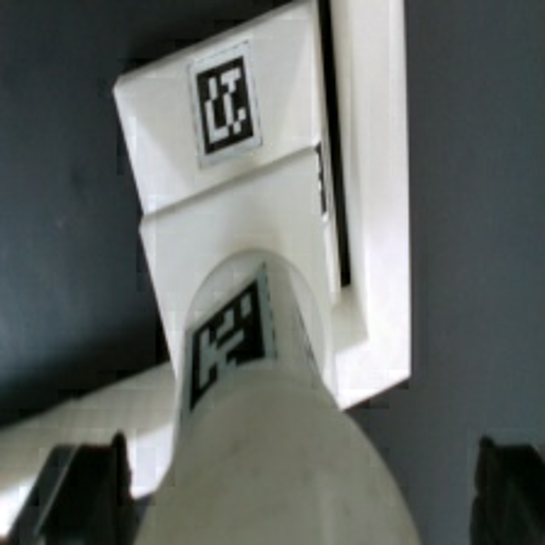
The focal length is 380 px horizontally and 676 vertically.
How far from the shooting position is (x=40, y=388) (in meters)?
0.201

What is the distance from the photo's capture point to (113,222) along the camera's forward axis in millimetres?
182

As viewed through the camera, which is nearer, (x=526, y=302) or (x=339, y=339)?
(x=339, y=339)

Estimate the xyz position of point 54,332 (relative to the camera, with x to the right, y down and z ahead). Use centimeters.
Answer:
(-11.1, 1.8, 19.3)

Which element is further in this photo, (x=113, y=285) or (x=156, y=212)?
(x=113, y=285)

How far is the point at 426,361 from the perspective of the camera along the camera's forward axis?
0.228 metres

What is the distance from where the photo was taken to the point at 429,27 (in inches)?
6.91

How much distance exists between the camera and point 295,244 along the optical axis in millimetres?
126

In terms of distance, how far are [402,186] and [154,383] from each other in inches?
5.10

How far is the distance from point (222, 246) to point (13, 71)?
10.6cm

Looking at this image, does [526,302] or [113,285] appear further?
[526,302]

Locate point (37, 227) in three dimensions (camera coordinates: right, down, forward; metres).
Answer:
(-0.110, -0.011, 0.178)

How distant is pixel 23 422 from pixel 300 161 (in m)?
0.174

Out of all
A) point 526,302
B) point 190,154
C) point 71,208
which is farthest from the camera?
point 526,302

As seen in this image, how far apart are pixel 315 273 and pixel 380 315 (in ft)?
0.197

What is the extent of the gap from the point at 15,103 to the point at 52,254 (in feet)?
0.134

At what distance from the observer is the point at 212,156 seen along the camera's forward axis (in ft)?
0.503

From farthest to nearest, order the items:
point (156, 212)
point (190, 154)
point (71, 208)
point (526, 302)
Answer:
point (526, 302)
point (71, 208)
point (190, 154)
point (156, 212)

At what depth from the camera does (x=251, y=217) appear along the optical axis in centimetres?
12.2

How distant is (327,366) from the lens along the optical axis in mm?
139

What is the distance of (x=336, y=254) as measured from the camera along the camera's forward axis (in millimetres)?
186

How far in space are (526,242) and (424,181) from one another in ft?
0.226

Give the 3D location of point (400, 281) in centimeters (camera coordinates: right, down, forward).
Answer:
(5.6, 0.3, 17.4)
